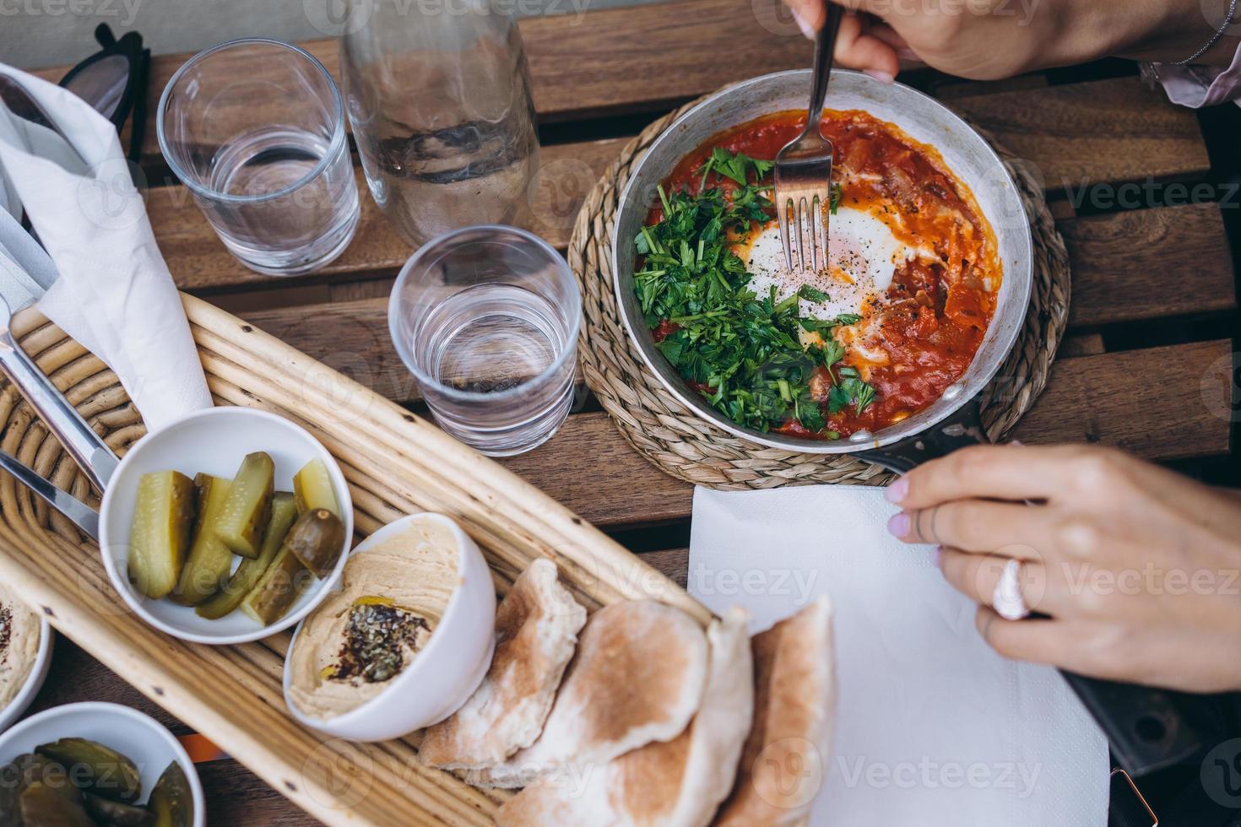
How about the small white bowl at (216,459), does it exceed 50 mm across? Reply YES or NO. YES
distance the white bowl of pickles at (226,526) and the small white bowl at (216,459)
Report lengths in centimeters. 4.1 cm
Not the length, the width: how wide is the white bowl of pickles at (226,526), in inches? 4.2 in
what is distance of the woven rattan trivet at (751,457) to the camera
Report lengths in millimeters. 610 mm
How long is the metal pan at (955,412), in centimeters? 36.6 cm
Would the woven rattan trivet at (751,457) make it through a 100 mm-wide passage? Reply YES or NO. NO
